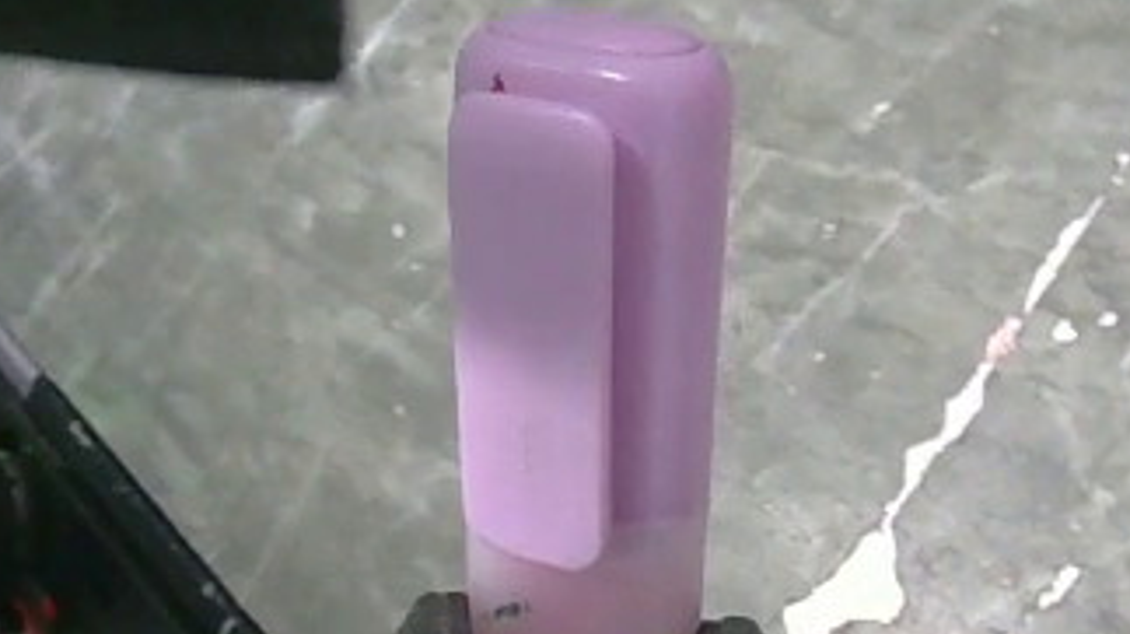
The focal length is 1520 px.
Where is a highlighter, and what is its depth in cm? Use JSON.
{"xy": [596, 99], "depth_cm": 11.5}
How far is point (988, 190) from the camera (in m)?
0.289
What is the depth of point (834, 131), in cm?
30.8
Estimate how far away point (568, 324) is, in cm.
12.1
